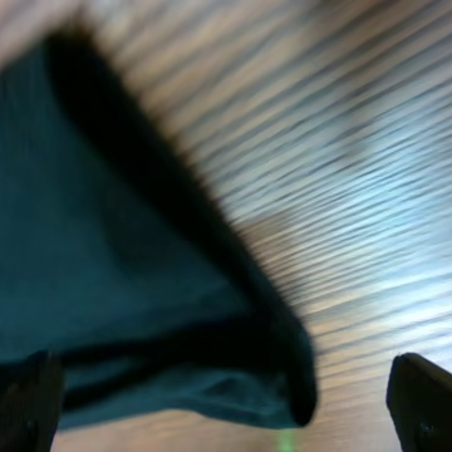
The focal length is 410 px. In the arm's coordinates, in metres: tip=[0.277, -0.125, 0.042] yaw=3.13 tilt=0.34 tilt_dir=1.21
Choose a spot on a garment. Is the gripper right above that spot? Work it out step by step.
Garment: at (29, 236)
Where the gripper would land: (244, 224)
Offset right in the picture: about -0.079 m
Offset up in the picture: about -0.015 m
Picture right, in the arm's axes = (cos(yaw), sin(yaw)) = (cos(3.13), sin(3.13)) = (-1.000, 0.012)
Picture up, in the arm's axes = (-sin(yaw), cos(yaw)) = (-0.012, -1.000)
Move = offset right * picture right + offset up * picture up = -0.079 * (-1.000, 0.012) + (-0.015) * (-0.012, -1.000) = (0.079, 0.014) m
Target = tip + move = (0.277, -0.125) + (0.079, 0.014) = (0.356, -0.111) m
Length of the move = sqrt(0.079^2 + 0.014^2) = 0.080 m
Lined up (within 0.02 m)? 0.080 >= 0.02, so no
